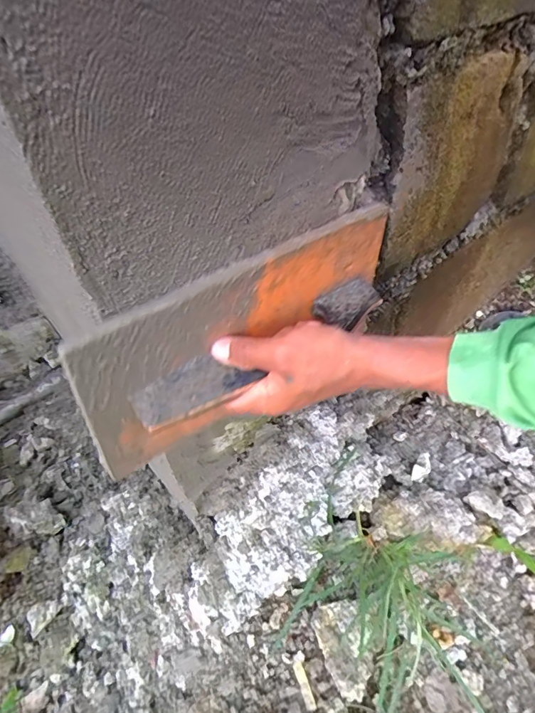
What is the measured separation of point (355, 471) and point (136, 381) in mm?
319

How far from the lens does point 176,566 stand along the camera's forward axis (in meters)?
0.529

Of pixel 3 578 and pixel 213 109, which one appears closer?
pixel 213 109

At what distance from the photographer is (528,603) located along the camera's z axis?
556mm

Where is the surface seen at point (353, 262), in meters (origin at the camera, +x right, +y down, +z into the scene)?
(0.082, -0.089, 0.406)

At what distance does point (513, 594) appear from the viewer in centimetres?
56.1

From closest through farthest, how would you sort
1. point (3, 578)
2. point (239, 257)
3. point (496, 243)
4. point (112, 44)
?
point (112, 44) → point (239, 257) → point (496, 243) → point (3, 578)

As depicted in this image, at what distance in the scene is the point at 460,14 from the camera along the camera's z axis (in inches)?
13.29

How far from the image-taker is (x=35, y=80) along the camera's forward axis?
18.7cm

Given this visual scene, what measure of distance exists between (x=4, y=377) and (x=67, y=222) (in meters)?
1.041

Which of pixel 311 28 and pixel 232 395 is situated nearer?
pixel 311 28

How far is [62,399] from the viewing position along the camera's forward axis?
1018mm

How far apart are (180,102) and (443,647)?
2.007 ft

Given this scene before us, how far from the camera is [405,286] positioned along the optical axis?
53.1 centimetres

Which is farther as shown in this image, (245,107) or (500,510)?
(500,510)

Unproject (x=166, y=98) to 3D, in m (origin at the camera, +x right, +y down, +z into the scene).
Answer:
(-0.054, -0.136, 0.225)

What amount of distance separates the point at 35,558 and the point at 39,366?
52.7 centimetres

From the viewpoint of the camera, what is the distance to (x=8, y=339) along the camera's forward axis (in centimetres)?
104.5

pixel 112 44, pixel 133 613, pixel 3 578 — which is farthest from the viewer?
pixel 3 578

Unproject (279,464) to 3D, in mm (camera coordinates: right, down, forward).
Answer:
(13, 121, 478)

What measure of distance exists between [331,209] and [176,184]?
159 mm

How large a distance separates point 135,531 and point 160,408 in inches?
16.58

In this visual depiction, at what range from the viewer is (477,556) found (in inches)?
22.59
